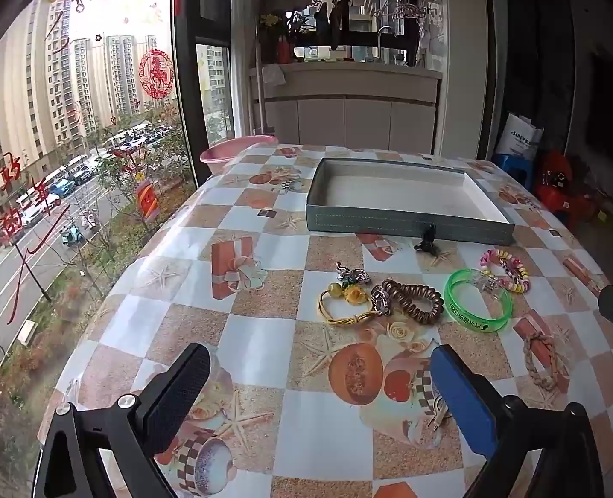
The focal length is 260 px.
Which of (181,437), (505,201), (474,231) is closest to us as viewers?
(181,437)

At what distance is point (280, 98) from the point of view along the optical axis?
1459mm

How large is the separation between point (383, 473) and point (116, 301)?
29.9 centimetres

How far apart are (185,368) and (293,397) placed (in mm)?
113

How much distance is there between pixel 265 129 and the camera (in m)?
1.513

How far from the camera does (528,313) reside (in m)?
0.202

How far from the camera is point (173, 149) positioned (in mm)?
1088

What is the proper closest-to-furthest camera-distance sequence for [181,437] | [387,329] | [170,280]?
[181,437] → [387,329] → [170,280]

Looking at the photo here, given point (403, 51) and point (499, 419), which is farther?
point (403, 51)

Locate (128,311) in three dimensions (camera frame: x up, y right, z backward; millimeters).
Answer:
(-60, -185, -222)

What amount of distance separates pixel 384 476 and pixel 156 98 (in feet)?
4.342

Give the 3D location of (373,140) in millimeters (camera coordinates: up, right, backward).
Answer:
(704, 422, -1557)

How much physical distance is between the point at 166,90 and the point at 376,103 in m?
1.174

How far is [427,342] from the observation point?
19.5 centimetres

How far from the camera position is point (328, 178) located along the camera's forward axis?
1.575 ft

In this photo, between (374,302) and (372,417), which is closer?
(372,417)

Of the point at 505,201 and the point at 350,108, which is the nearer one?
the point at 505,201

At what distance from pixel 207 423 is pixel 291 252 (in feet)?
0.670

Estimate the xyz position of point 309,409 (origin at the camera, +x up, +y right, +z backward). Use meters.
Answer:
(-0.111, 0.001, -0.158)

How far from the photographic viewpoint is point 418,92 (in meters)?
1.304

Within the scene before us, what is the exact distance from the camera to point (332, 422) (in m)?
0.149

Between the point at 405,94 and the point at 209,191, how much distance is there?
1447 mm

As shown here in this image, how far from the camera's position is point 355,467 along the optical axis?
0.397ft
